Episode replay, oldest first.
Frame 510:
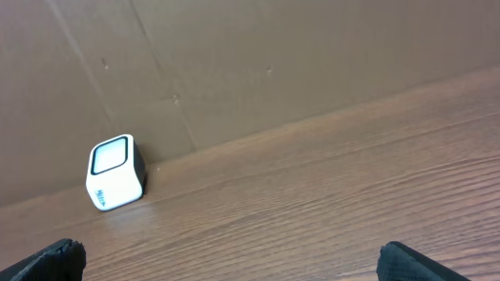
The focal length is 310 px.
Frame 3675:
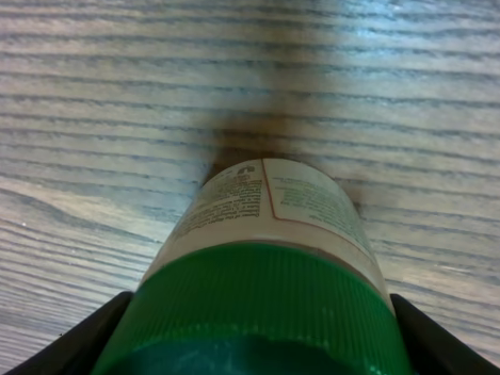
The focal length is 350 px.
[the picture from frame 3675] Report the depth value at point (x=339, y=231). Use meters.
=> 0.089 metres
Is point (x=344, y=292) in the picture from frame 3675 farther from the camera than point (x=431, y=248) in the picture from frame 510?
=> Nope
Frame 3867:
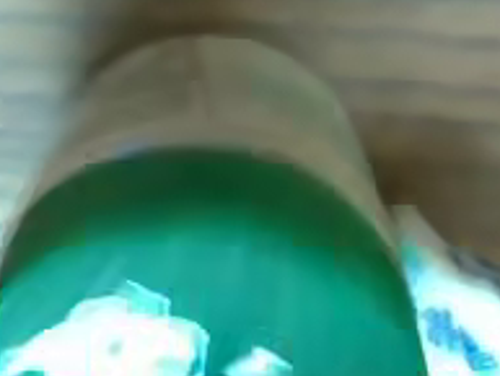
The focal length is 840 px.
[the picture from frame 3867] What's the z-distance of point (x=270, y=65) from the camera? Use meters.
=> 0.173 metres
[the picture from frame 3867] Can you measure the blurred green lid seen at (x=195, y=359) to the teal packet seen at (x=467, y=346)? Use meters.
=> 0.087 metres
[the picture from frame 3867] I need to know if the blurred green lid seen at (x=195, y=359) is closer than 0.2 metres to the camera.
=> Yep
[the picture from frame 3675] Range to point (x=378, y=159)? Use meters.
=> 0.124 metres
